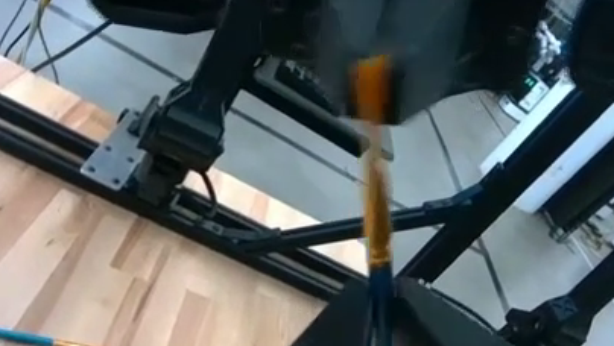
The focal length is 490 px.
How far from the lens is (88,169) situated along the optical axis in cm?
60.5

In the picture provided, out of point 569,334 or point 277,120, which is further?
point 277,120

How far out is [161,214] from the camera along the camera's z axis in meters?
0.624

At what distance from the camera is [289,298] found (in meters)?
0.652

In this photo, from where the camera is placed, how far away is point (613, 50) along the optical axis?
0.143 meters

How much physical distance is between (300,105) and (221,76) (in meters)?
0.505

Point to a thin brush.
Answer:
[374,258]

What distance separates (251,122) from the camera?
289.0 centimetres

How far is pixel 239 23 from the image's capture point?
51.6 cm

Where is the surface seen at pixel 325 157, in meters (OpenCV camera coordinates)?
(0.122, -0.094, 3.063)

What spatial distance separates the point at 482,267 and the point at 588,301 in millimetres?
2533

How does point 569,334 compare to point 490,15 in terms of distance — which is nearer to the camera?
point 490,15

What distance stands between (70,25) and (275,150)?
118.5 cm

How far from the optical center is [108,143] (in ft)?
2.157

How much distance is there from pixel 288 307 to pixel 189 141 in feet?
0.813

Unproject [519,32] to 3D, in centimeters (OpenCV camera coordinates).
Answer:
(5.3, -3.5, 12.2)

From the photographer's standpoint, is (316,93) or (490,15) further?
(316,93)

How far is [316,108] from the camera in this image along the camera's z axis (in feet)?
3.441
